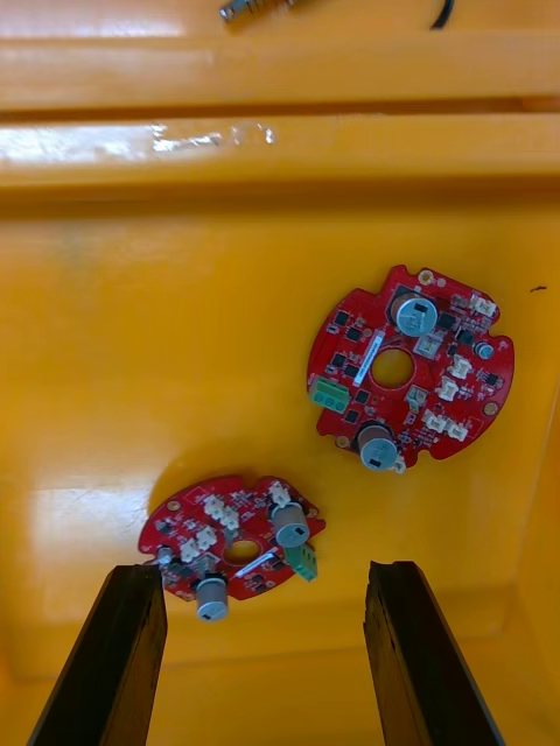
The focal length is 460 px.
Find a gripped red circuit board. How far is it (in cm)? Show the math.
Position in the image: (457, 379)
Edge pixels: (353, 450), (467, 287)
Apparent size = √((467 - 353)² + (450 - 287)²) = 199 px
Actual size ≈ 9.0 cm
Distance = focal length × actual size / apparent size = 460 × 9.0 / 199 = 20.8 cm
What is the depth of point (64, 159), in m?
0.117
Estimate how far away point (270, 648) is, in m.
0.275
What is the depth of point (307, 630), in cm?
27.2
